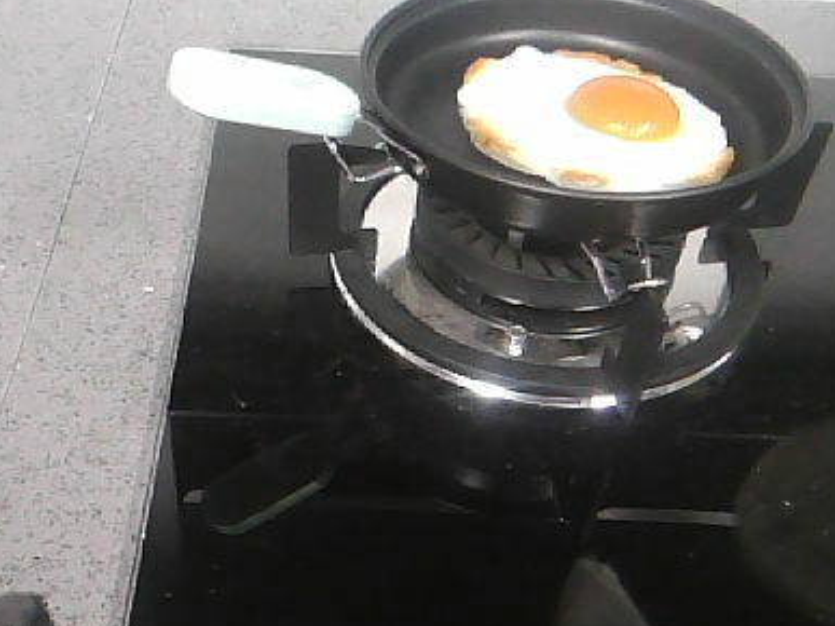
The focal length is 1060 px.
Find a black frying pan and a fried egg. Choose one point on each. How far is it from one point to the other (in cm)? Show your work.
Black frying pan: at (508, 186), depth ≈ 34.1 cm
Fried egg: at (596, 117), depth ≈ 39.5 cm
Gap in the image plane ≈ 5.6 cm
Depth gap = 39.5 - 34.1 = 5.4 cm
Distance = √(gap in the image plane² + depth gap²) = √(5.6² + 5.4²) = 7.8 cm
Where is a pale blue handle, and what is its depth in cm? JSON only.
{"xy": [264, 89], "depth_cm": 33.1}
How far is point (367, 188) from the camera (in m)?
0.436
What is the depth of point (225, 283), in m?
0.442
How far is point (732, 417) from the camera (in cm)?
39.8
